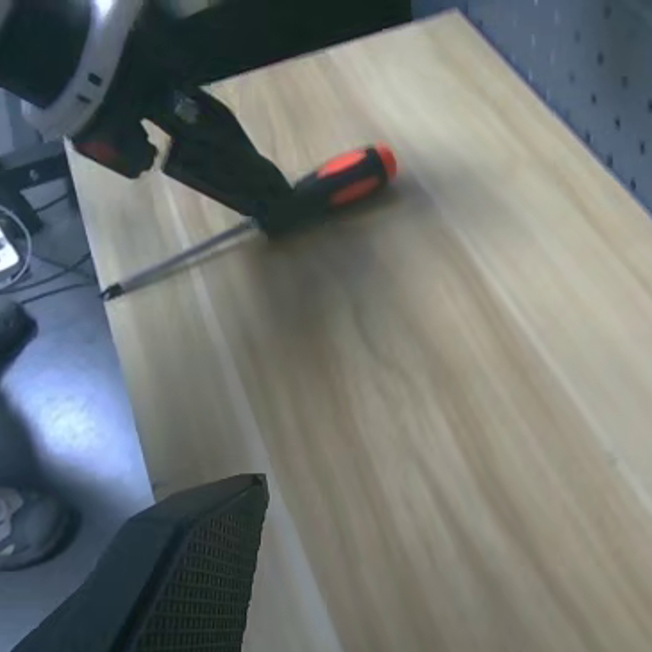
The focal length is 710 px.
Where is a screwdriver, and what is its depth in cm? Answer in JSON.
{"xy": [354, 174], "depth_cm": 39.3}
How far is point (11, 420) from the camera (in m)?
1.13
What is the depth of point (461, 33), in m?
0.51
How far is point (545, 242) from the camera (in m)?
0.38
